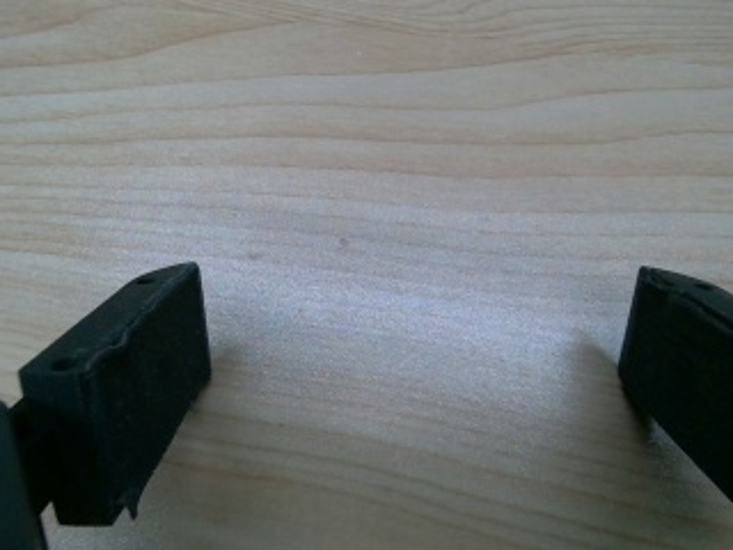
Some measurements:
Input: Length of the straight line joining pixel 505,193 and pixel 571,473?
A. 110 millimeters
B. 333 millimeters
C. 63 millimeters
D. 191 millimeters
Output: C
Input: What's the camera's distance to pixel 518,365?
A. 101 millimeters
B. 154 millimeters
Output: A
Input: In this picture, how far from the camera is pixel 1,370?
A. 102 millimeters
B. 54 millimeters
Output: A
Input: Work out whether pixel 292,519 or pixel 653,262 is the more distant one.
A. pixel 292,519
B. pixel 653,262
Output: B
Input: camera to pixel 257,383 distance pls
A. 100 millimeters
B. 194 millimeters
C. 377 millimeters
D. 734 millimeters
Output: A
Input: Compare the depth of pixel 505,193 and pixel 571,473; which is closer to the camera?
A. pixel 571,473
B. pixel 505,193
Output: A
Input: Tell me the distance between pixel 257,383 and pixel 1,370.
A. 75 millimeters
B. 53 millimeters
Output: B
